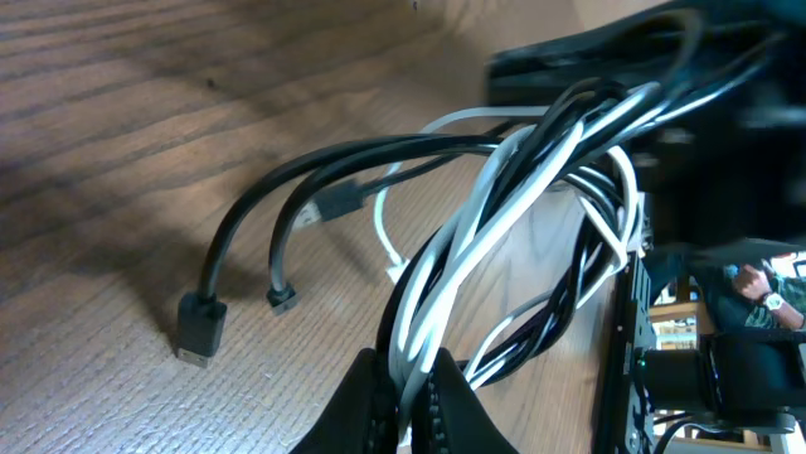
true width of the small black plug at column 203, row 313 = 0.6 inches
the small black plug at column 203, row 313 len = 1.1 inches
